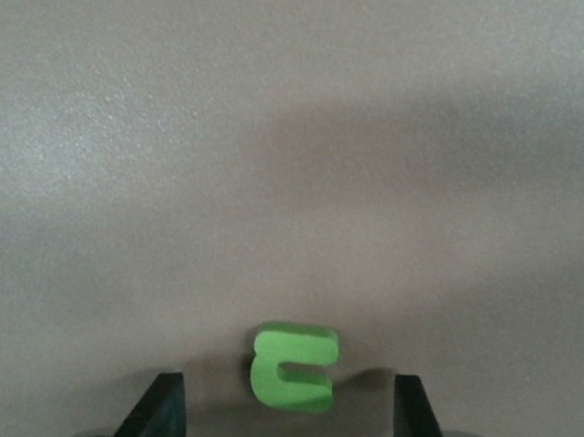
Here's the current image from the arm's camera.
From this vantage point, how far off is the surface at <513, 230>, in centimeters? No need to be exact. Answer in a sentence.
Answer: The estimated depth of the surface at <513, 230> from the camera is 15 centimeters.
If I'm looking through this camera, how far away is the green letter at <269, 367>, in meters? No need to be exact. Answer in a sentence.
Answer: The estimated depth of the green letter at <269, 367> from the camera is 0.15 meters.
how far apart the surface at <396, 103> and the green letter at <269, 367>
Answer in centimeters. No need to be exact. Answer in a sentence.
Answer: The real-world distance between the surface at <396, 103> and the green letter at <269, 367> is approximately 8 centimeters.
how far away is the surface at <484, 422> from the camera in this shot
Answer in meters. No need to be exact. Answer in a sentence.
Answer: From where the picture was taken, the surface at <484, 422> is about 0.16 meters away.
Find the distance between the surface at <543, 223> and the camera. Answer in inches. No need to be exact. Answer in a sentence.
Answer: The z-distance from the camera to the surface at <543, 223> is 6 inches.
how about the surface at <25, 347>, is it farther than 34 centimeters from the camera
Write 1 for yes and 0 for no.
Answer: 0
